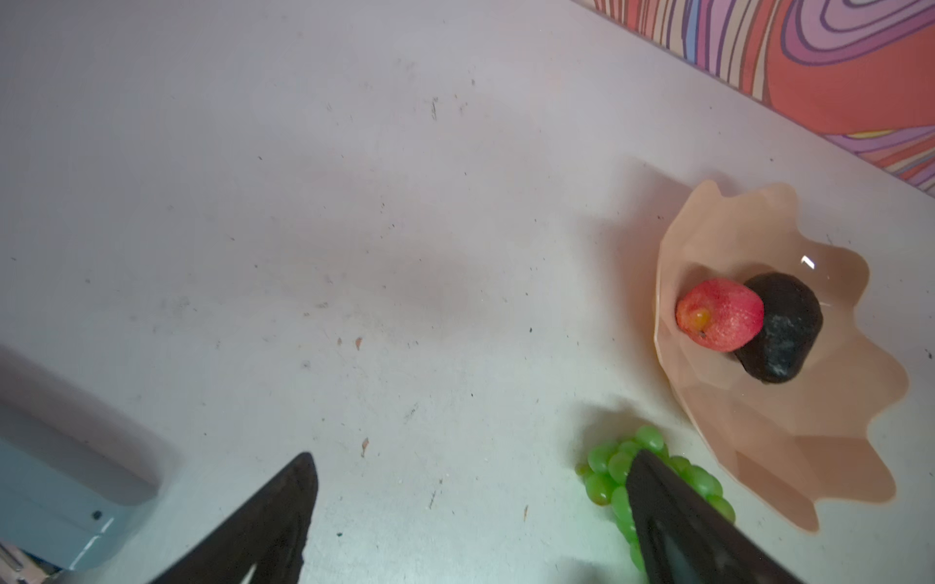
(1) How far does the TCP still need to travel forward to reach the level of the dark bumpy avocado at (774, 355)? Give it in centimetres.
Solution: 15.0 cm
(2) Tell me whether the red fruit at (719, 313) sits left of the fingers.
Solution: No
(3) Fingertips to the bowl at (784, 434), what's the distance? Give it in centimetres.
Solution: 33.8 cm
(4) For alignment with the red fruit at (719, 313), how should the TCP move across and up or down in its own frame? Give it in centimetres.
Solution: Right by 20.7 cm and down by 5.1 cm
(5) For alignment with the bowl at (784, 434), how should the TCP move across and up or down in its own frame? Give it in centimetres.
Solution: Right by 27.4 cm and down by 14.6 cm
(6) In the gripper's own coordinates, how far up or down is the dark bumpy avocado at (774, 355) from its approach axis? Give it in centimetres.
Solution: Down by 7.9 cm
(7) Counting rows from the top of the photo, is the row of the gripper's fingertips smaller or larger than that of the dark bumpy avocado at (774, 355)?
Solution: Larger
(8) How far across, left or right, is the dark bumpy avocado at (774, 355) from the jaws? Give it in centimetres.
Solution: Right by 25.0 cm
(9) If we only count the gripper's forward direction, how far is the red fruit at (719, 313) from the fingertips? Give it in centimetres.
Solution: 16.7 cm
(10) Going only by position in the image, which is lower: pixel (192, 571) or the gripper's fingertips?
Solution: Pixel (192, 571)
